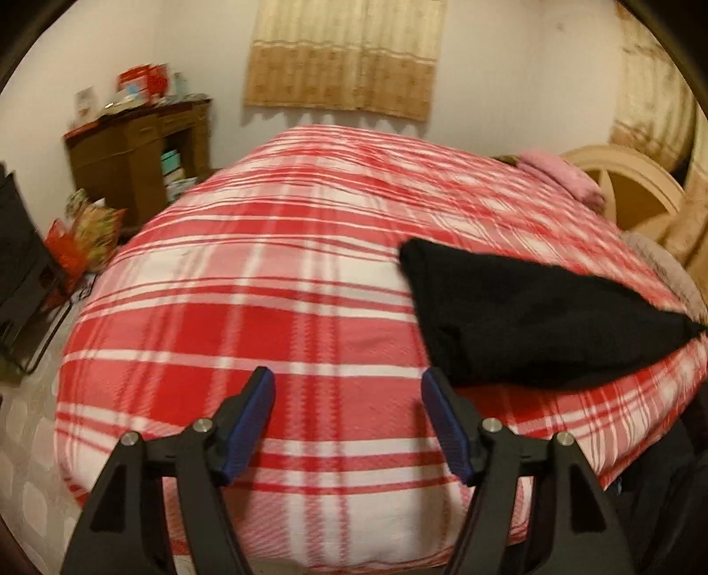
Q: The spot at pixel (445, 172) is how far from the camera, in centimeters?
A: 61.2 cm
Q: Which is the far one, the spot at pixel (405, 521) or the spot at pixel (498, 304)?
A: the spot at pixel (498, 304)
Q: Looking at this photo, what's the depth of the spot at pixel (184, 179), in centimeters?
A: 157.4 cm
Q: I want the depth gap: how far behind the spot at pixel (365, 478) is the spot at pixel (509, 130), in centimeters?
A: 172.6 cm
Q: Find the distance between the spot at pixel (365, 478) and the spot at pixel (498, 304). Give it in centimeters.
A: 14.6 cm
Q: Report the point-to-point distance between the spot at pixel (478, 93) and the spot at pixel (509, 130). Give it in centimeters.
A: 47.8 cm
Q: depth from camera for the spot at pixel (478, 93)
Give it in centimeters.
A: 162.9 cm
